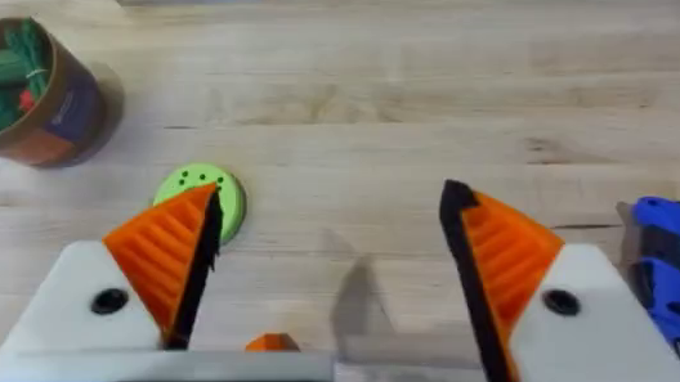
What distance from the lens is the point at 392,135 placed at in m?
0.47

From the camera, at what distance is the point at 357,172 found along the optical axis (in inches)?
18.07

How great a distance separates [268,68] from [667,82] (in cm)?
38.9

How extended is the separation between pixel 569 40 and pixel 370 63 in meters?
0.20

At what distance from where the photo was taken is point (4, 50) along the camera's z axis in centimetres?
46.4

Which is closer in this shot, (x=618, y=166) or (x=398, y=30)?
(x=618, y=166)

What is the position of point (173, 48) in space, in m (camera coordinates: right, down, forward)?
(-0.193, -0.166, 0.533)

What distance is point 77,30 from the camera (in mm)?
560

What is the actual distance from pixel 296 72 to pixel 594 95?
294 millimetres

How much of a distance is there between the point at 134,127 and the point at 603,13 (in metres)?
0.50

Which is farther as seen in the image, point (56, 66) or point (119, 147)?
point (119, 147)

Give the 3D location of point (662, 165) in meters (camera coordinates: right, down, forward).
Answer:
(0.284, -0.023, 0.424)

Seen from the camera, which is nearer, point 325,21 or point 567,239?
point 567,239

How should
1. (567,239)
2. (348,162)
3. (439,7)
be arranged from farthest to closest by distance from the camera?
(439,7) > (348,162) > (567,239)

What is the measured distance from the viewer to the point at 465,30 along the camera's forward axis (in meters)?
0.49

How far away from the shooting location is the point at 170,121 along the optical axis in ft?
1.65

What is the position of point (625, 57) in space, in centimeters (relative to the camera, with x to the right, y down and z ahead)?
(27.4, -12.9, 45.7)

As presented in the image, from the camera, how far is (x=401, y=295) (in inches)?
16.57

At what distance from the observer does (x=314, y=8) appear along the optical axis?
0.52 meters

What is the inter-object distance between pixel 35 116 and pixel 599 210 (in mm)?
512

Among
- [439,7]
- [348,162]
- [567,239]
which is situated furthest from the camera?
[439,7]

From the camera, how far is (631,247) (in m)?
0.41

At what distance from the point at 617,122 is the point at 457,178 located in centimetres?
15.4
